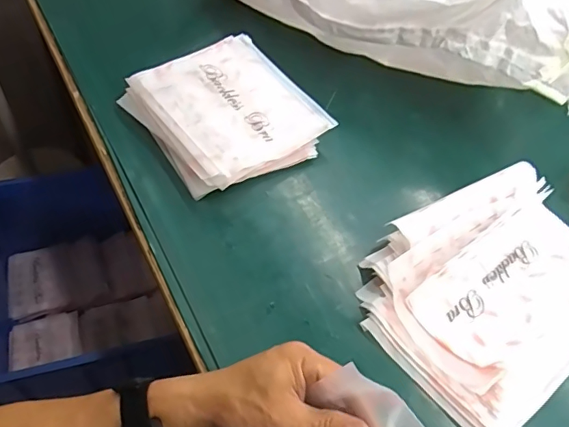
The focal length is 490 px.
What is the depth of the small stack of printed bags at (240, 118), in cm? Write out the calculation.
Edges: (117, 101), (337, 123)
True size: about 26.0 cm
Size in pixels = sqrt((337 - 117)^2 + (123 - 101)^2) = 221 px
Distance = focal length * true size / size in pixels = 490 * 26.0 / 221 = 57.6 cm
